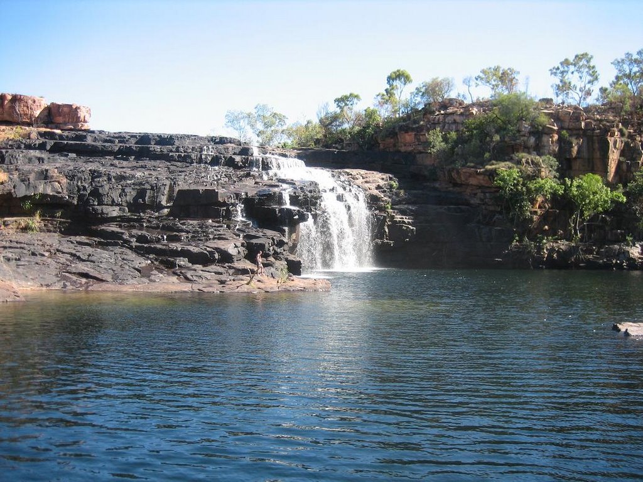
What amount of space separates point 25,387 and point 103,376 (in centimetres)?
216

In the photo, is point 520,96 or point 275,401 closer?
point 275,401

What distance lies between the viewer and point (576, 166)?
68438 millimetres

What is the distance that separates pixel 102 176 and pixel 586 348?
128 ft

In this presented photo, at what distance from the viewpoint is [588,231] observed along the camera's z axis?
65.3 meters

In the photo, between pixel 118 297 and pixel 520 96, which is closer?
pixel 118 297

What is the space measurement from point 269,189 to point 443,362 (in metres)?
32.4

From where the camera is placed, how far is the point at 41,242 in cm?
4094

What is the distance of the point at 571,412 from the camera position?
1577cm

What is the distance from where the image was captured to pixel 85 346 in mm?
22469

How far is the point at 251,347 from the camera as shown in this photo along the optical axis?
75.0ft

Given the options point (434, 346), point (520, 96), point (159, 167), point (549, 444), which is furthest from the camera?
point (520, 96)

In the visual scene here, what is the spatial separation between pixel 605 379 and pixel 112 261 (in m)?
30.6

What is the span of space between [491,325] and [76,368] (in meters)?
17.8

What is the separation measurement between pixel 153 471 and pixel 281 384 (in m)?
6.39

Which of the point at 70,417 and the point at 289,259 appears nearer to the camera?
the point at 70,417

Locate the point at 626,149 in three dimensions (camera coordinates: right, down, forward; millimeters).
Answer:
(33722, -10155, 69375)

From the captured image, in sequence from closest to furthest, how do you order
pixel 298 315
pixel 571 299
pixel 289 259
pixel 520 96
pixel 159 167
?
pixel 298 315
pixel 571 299
pixel 289 259
pixel 159 167
pixel 520 96

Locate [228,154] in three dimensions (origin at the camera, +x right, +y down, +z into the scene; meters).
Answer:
(-9.00, -8.34, 60.69)

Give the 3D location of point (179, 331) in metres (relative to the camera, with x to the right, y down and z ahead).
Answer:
(-5.80, 3.68, 25.64)

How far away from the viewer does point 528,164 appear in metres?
65.7

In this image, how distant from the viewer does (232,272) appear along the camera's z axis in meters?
40.4

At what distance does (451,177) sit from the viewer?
224ft
